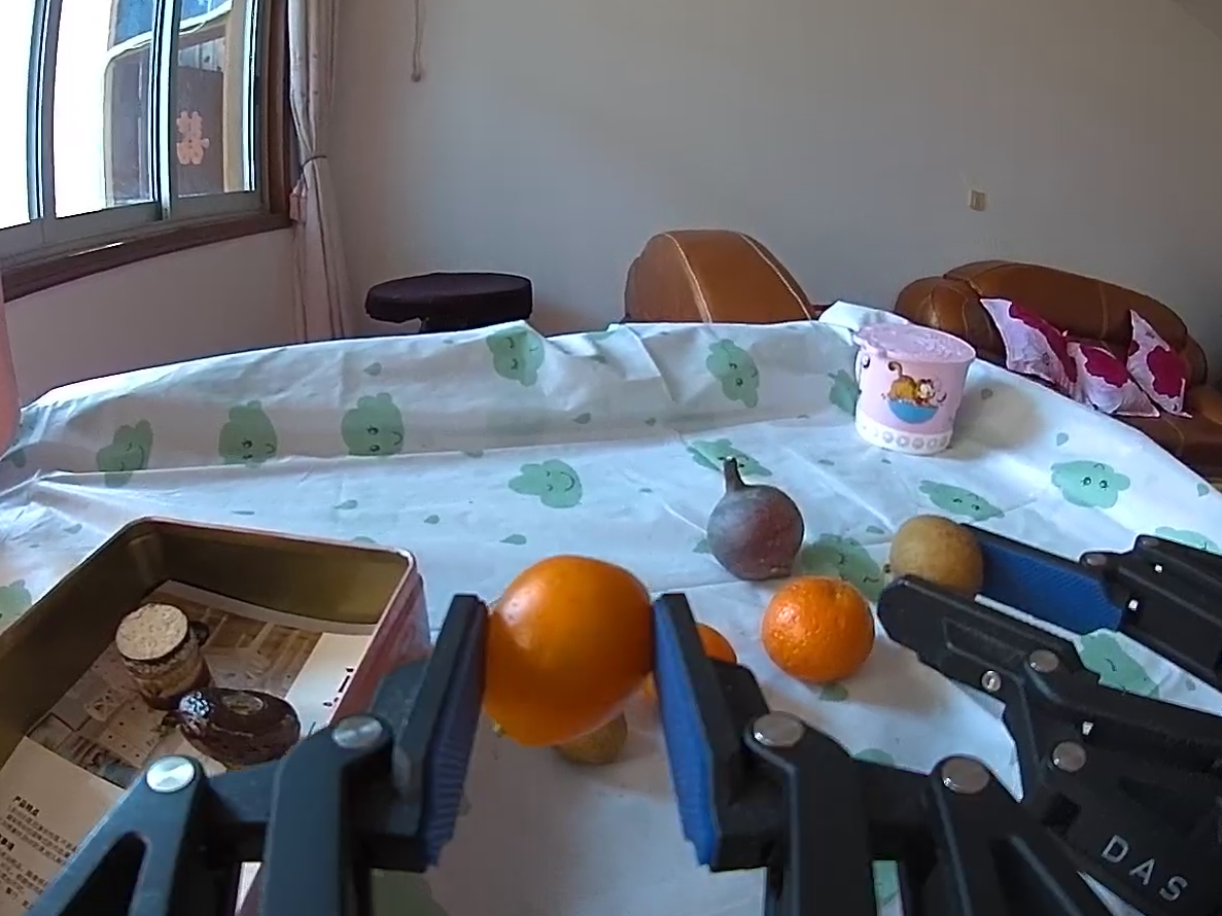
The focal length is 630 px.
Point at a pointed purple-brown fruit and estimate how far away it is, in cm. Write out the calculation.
Location: (754, 534)
Edges: (743, 580), (767, 485)
Size in the image = √((767 − 743)² + (580 − 485)²) = 98 px
True size ≈ 4.7 cm
Distance = focal length × true size ÷ size in the image = 630 × 4.7 ÷ 98 = 30.2 cm
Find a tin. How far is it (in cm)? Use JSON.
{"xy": [196, 563], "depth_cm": 25.2}
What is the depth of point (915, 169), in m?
2.253
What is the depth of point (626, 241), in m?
2.453
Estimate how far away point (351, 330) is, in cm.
236.2
